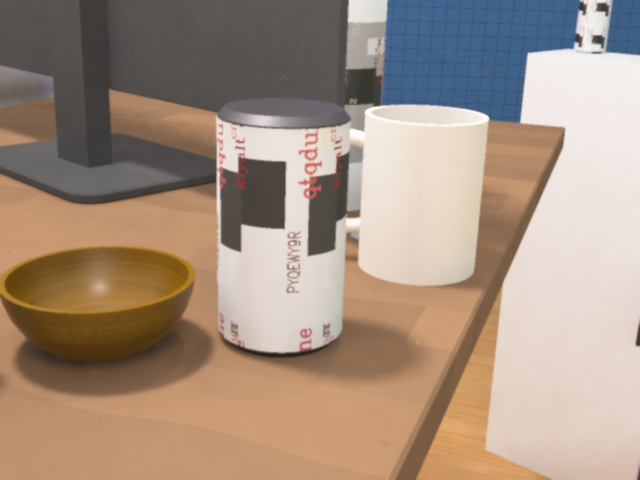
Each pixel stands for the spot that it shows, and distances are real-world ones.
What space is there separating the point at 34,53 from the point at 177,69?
24.2 centimetres

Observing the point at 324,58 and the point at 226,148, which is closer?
the point at 226,148

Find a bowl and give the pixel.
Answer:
[96,290]

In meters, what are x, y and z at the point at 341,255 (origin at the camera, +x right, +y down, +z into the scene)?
(0.011, 0.008, 0.416)

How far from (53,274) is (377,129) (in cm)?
20.8

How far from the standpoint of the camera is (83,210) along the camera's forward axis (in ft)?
2.14

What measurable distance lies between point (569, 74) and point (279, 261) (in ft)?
4.52

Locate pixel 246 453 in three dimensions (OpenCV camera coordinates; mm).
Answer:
(-30, 86, 332)

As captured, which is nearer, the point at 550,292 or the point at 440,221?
the point at 440,221

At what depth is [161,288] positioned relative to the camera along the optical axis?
446 millimetres

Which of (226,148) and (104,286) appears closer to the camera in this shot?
(226,148)

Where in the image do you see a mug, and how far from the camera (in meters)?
(420,193), 0.500 meters

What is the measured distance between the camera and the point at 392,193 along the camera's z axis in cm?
50.6

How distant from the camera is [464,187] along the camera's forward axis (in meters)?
0.51

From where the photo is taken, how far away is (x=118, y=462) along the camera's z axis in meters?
0.32

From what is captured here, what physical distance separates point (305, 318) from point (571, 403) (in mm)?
1515

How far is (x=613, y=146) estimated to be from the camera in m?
1.60

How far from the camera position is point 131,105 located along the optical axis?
1148 mm

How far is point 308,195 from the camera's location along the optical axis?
0.39 m
